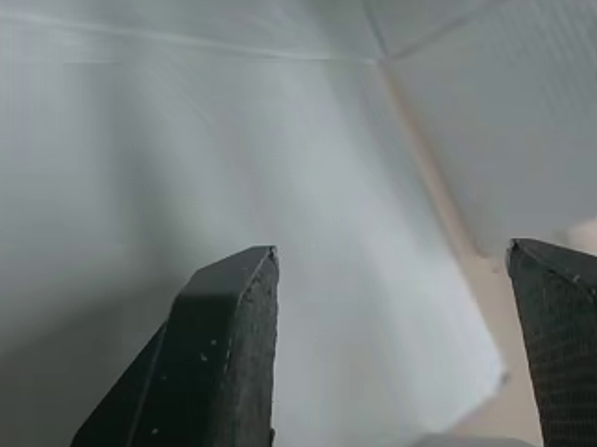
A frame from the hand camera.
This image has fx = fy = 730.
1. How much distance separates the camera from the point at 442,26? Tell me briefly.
About 17.5 cm.
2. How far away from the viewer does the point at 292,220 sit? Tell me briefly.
It's about 12.8 cm away.
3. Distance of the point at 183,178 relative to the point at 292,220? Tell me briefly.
Roughly 2.4 cm.
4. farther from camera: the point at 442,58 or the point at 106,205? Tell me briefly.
The point at 442,58 is further.
